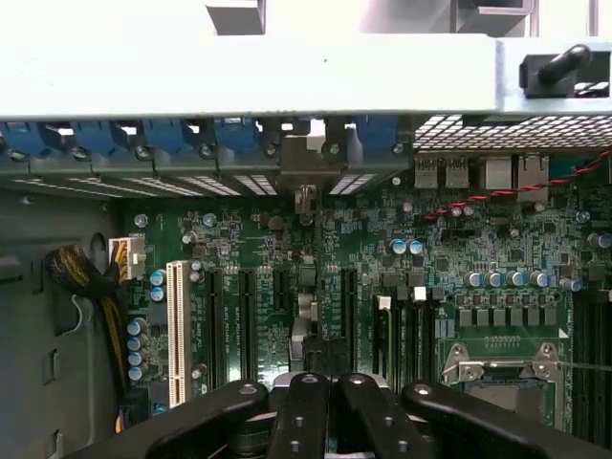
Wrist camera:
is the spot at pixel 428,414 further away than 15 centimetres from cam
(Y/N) N.
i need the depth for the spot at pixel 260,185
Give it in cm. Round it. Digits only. 17
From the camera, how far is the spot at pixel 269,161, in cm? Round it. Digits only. 12
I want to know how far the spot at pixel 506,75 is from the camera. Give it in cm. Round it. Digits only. 8
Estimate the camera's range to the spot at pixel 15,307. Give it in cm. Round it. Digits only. 15
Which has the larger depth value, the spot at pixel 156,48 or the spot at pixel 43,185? spot at pixel 43,185
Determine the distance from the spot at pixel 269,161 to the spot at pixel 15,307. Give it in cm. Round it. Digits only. 12
